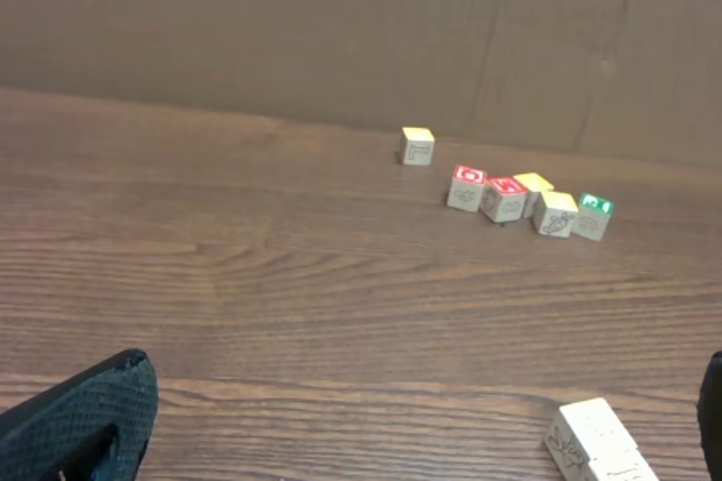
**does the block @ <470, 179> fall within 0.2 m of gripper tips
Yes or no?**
No

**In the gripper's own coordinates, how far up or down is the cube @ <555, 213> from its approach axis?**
The TCP, moving up or down in the tool frame to center on the cube @ <555, 213>, needs to go 5.7 in down.

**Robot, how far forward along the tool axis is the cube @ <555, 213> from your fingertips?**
Estimated 13.3 in.

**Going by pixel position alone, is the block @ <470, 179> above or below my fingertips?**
The block @ <470, 179> appears above the fingertips in the picture.

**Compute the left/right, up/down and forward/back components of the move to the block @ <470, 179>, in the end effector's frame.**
Shift 1.7 in right, 4.8 in down and 14.2 in forward.

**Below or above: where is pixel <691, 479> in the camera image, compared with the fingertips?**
In the camera image, pixel <691, 479> is below the fingertips.

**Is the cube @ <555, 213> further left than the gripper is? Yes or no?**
No

